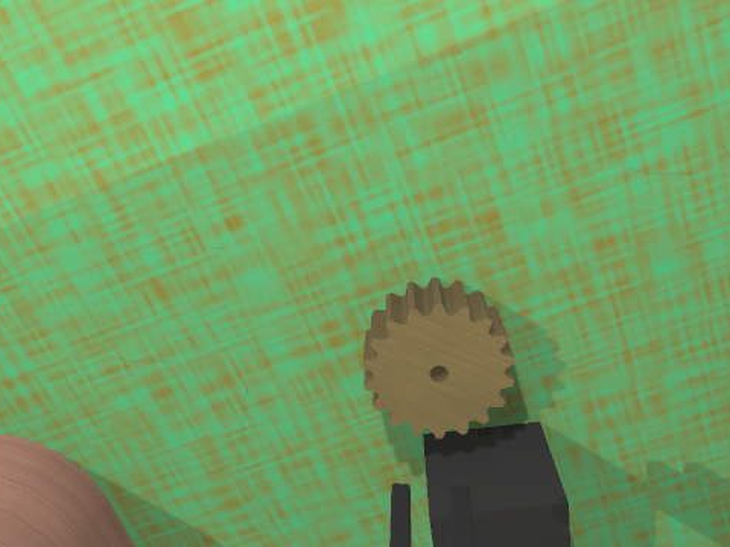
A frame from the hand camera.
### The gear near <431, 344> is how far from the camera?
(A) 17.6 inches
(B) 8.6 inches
(B)

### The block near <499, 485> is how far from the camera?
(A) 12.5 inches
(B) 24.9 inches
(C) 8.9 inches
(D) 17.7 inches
(C)

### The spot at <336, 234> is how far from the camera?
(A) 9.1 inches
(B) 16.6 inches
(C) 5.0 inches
(A)

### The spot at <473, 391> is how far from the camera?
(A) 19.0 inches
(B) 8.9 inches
(B)

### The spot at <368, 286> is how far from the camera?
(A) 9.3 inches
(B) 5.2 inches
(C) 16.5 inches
(A)

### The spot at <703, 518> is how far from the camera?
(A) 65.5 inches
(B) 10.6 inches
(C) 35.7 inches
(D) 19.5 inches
(B)

